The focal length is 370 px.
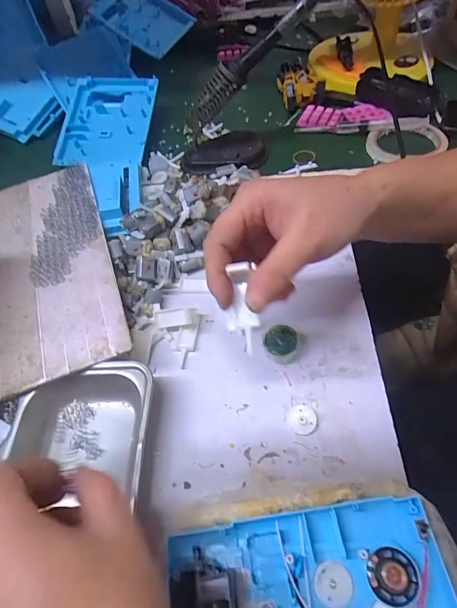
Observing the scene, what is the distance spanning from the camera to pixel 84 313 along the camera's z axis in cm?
34.5

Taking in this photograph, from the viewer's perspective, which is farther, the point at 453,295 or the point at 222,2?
the point at 222,2

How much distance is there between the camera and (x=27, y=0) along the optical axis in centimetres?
71.1

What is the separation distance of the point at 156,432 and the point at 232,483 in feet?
0.251

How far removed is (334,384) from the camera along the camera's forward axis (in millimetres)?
327

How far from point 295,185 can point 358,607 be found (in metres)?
0.257

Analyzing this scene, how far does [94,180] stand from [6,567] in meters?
0.422

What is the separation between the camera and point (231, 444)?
30.9 centimetres

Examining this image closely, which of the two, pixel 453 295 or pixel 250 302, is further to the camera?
pixel 453 295

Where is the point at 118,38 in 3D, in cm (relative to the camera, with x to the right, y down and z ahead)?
(-20.3, -48.9, 68.3)

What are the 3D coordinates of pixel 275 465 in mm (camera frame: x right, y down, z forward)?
(37, 127, 297)

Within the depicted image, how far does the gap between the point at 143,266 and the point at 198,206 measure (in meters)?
0.091

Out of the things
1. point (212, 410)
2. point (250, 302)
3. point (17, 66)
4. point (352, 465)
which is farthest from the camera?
point (17, 66)

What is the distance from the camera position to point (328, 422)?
12.28 inches

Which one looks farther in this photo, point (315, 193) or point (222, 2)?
point (222, 2)

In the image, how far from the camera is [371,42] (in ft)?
2.021

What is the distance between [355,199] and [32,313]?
0.298 meters

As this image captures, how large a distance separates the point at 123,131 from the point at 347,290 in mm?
390

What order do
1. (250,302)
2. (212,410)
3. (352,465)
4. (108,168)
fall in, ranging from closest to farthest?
(250,302)
(352,465)
(212,410)
(108,168)

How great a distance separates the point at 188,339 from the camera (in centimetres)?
36.7

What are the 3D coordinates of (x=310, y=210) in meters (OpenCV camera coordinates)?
(0.051, -0.058, 0.230)

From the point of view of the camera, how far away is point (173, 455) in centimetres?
31.0

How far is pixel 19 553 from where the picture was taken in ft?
0.452
